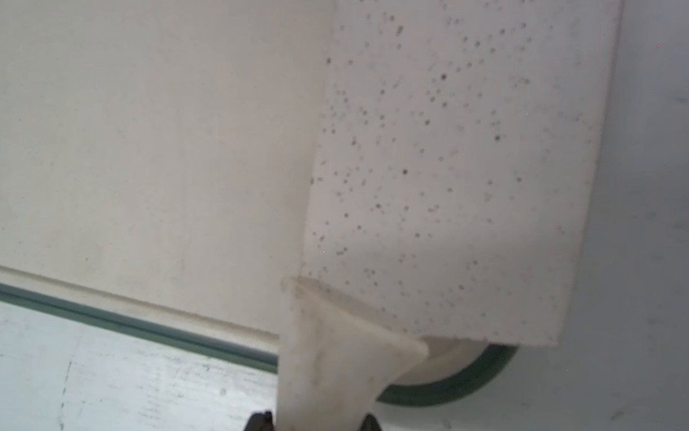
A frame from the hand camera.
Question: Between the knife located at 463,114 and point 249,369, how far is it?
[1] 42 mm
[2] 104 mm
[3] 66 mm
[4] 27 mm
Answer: 2

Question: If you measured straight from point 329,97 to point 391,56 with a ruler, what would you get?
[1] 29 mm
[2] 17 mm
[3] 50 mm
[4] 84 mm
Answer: 2

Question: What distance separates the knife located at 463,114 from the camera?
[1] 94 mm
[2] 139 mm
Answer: 1

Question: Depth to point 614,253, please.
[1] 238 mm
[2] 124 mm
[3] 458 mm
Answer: 2

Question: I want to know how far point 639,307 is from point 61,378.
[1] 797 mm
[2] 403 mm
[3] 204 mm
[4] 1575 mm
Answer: 3

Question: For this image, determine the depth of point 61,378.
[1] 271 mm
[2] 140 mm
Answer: 2

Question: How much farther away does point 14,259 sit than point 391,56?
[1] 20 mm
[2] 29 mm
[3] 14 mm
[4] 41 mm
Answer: 4

